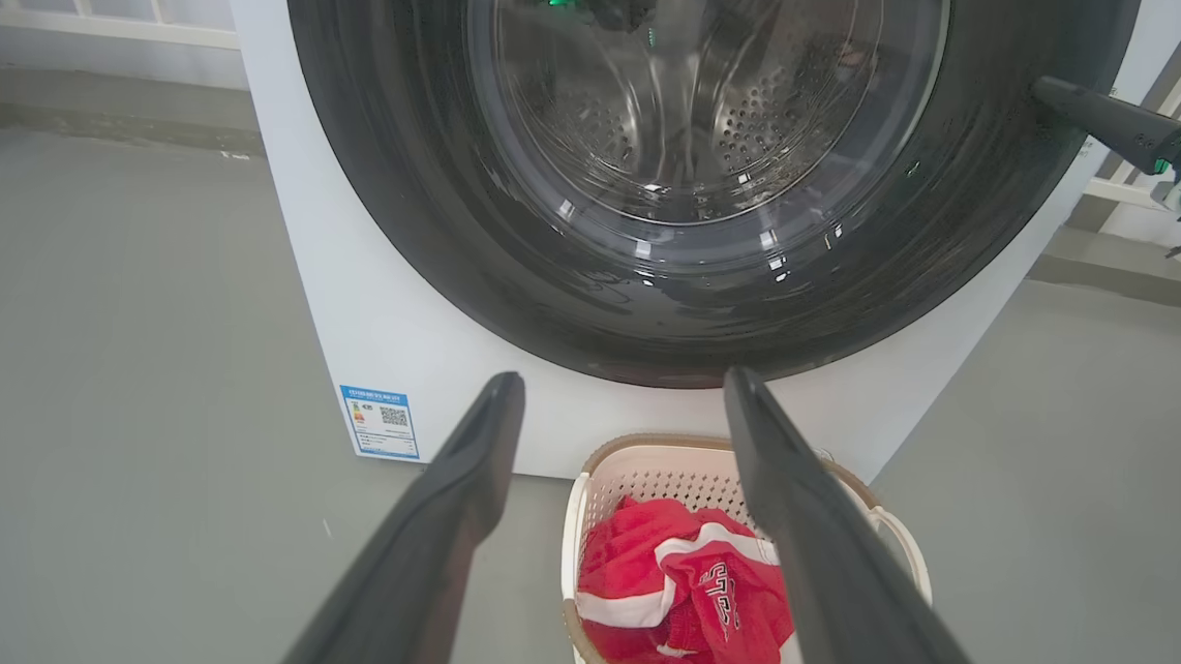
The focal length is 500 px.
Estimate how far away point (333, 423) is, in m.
0.59
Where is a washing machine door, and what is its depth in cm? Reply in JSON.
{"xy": [395, 202], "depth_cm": 34.5}
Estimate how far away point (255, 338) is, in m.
0.66
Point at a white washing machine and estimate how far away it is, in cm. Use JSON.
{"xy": [361, 304], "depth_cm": 44.7}
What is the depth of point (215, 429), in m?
0.55
